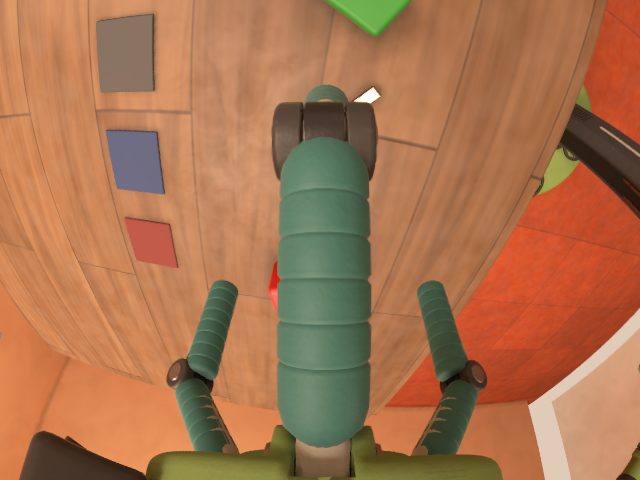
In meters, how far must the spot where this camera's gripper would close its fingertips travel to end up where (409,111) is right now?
0.24

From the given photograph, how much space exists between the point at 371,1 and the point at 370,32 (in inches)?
1.12

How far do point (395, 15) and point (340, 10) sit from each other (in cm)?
4.7

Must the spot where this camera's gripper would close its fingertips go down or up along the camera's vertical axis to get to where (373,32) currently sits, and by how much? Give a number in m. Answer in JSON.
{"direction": "up", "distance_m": 0.178}

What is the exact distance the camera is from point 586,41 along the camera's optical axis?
223 mm

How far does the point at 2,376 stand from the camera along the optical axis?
4.925 ft

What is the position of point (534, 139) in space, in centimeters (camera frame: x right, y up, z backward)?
(25.8, 12.1, -31.2)

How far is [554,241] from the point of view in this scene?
1.40 metres

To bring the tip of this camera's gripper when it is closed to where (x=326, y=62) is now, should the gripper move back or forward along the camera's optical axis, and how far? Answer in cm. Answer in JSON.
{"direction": "forward", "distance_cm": 15.0}

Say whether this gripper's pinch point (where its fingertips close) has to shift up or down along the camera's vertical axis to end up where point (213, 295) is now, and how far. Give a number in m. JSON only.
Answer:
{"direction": "down", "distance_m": 0.024}

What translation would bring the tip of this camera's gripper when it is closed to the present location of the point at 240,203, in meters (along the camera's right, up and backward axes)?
(-0.104, 0.047, -0.264)

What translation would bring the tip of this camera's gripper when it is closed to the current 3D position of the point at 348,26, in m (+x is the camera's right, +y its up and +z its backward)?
(0.024, 0.205, -0.125)

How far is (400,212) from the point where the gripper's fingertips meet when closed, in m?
0.28

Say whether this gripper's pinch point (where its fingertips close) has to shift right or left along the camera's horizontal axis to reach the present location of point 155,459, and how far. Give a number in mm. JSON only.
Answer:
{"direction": "left", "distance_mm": 34}

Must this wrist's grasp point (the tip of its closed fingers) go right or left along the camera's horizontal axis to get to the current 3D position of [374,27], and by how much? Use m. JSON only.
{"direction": "right", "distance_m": 0.043}

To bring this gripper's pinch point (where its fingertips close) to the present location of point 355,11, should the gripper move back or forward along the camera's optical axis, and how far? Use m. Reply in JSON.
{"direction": "forward", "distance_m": 0.086}

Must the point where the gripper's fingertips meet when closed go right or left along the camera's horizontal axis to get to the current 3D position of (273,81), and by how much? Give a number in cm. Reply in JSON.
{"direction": "left", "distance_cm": 5.0}

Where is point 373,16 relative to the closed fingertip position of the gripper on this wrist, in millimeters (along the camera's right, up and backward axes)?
(42, 188, -88)

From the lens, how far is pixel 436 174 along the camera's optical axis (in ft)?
1.17

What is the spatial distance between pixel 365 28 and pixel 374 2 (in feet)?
0.08
